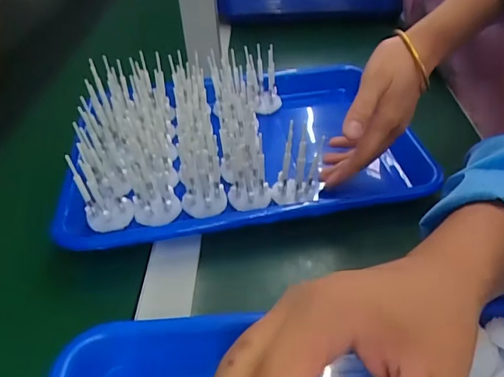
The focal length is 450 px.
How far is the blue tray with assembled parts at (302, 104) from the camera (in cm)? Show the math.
Opposite edges: (51, 228), (439, 166)
True size: about 39.4 cm
Size in pixels = sqrt((439 - 51)^2 + (228 - 166)^2) = 393 px
Depth = focal length * true size / size in pixels = 450 * 39.4 / 393 = 45.1 cm
